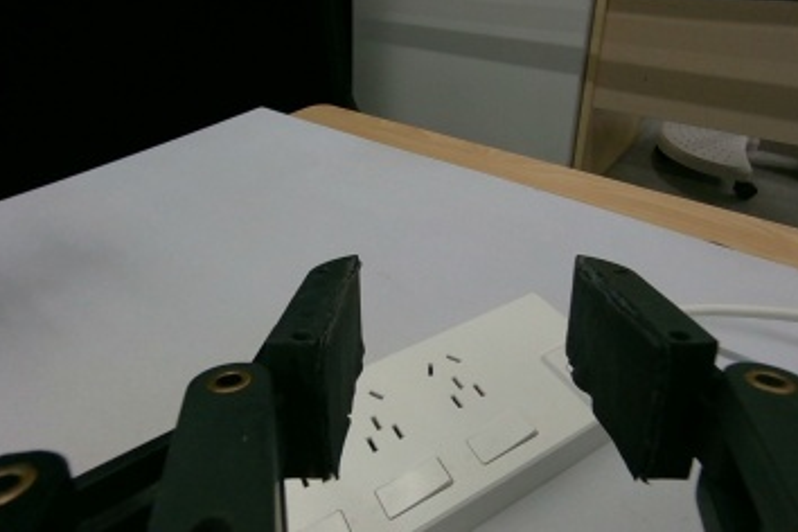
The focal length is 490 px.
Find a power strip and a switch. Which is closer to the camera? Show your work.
Power strip: at (474, 424), depth ≈ 21.8 cm
Switch: at (422, 481), depth ≈ 19.7 cm
Compare the depths: 19.7 < 21.8
Closer to the camera: switch
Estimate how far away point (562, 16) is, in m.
1.31
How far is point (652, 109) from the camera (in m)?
1.32
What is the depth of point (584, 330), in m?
0.10
